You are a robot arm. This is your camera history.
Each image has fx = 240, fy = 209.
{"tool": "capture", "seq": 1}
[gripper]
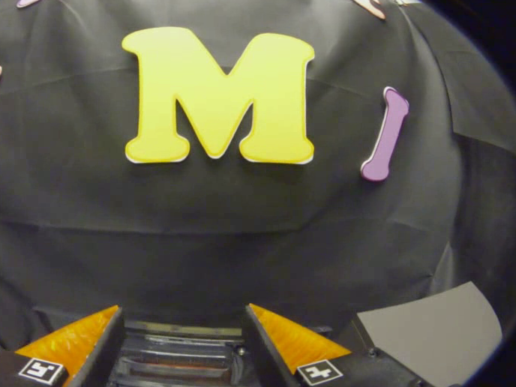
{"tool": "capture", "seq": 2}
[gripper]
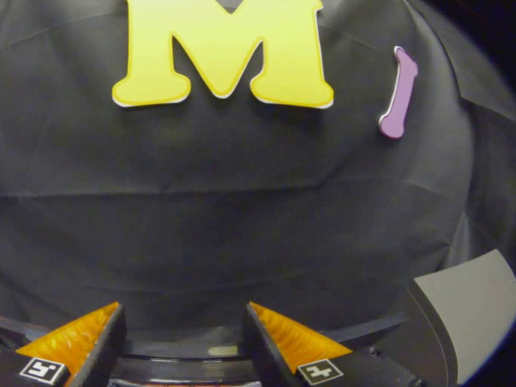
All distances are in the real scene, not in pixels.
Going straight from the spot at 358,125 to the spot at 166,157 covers 38.9 cm.
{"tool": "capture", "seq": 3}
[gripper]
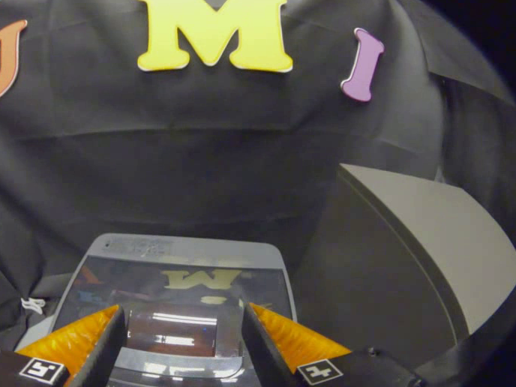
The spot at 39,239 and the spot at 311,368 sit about 96.4 cm from each other.
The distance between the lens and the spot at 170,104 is 50.7 cm.
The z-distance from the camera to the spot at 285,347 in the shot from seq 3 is 9.6 cm.
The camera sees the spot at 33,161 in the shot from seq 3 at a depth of 44.7 cm.
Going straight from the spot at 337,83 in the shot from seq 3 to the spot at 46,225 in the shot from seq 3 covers 104.4 cm.
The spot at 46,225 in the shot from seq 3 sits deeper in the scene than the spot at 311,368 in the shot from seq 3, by 49.7 cm.
